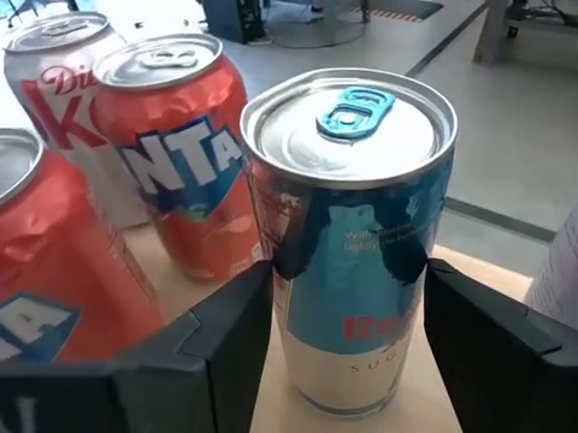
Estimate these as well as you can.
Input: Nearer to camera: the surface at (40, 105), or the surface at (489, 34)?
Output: the surface at (40, 105)
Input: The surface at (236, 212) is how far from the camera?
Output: approx. 19.7 cm
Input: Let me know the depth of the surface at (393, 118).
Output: approx. 9.4 cm
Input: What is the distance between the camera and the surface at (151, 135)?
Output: approx. 15.7 cm
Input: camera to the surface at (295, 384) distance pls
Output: approx. 16.4 cm
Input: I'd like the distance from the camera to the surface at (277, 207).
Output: approx. 9.0 cm
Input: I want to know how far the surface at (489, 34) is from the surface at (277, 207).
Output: approx. 320.9 cm
